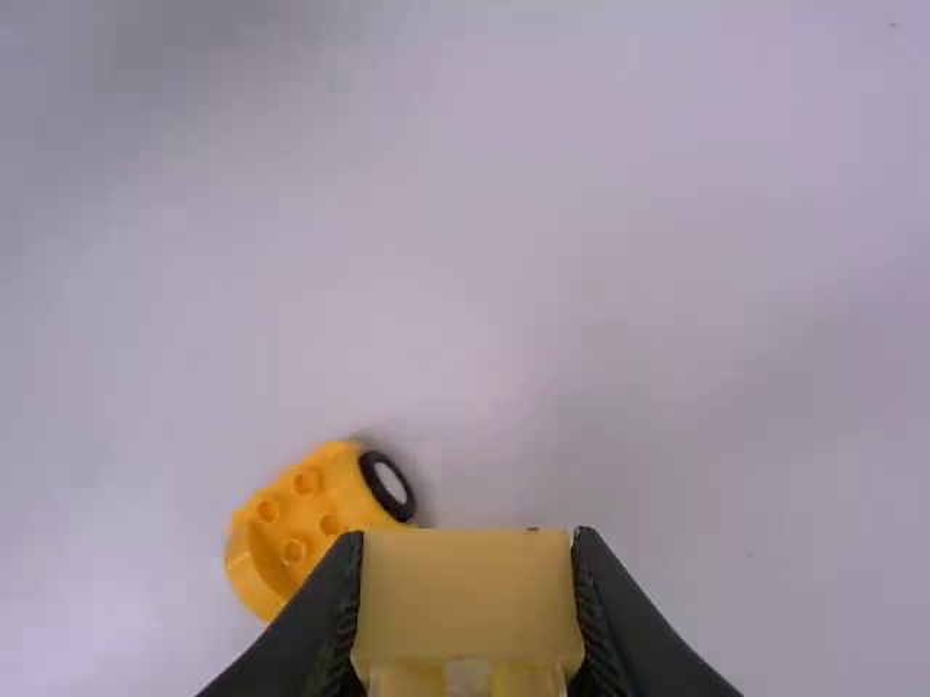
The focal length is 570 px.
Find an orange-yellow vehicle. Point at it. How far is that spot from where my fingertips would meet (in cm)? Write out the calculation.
Where the fingertips would meet: at (471, 564), depth ≈ 9.5 cm
Orange-yellow vehicle: at (346, 487), depth ≈ 17.3 cm
Ahead = object depth - fingertip depth = 17.3 - 9.5 = 7.8 cm
Right of the fingertips ≈ -3.7 cm
Down from the fingertips ≈ 0.5 cm
Total distance = sqrt(ahead^2 + right^2 + down^2) = sqrt(7.8^2 + (-3.7)^2 + 0.5^2) = 8.6 cm
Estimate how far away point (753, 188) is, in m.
0.187
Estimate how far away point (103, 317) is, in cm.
22.5
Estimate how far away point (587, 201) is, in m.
0.196
